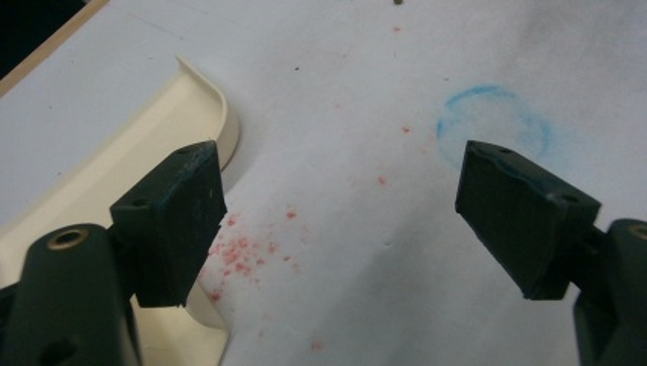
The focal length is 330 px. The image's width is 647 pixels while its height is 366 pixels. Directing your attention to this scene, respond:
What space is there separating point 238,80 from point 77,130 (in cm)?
14.0

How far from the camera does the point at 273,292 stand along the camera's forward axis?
0.145 metres

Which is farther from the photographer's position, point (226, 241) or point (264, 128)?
point (264, 128)

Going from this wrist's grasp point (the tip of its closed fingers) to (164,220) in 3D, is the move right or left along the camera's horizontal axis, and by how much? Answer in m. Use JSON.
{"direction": "left", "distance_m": 0.040}

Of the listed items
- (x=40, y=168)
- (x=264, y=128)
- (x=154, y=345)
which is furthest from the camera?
(x=40, y=168)

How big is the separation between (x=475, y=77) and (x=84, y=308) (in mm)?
173

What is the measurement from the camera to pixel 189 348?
143mm

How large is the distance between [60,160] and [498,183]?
11.14 inches

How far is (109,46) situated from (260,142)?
0.714 feet

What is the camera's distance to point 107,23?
318 millimetres

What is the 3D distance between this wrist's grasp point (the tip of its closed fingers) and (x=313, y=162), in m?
0.063

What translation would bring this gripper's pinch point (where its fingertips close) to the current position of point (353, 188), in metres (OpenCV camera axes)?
(0.009, 0.007, 0.048)

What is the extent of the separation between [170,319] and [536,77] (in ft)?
0.666

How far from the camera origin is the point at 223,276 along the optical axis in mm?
156

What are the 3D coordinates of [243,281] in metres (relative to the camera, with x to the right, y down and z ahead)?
(-0.037, 0.045, 0.152)

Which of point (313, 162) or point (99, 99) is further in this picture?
point (99, 99)

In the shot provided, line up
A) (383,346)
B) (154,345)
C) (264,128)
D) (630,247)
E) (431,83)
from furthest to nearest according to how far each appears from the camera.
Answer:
(264,128) > (431,83) > (154,345) > (383,346) > (630,247)

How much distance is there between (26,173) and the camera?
0.245 m

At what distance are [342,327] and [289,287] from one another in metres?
0.029

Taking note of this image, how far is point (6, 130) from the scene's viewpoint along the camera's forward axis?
0.282m

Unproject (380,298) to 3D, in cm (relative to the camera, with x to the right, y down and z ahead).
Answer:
(2.2, 4.5, 13.0)

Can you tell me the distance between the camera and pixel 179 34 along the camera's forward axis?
269 millimetres

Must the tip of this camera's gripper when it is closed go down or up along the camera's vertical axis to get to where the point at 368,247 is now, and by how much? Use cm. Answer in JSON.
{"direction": "down", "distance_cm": 3.2}

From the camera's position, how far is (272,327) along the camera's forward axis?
13.8 cm

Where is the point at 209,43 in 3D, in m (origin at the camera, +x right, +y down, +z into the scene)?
(-0.086, -0.105, 0.248)

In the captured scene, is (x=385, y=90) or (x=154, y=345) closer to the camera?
(x=154, y=345)

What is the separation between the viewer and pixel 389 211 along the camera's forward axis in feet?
0.477
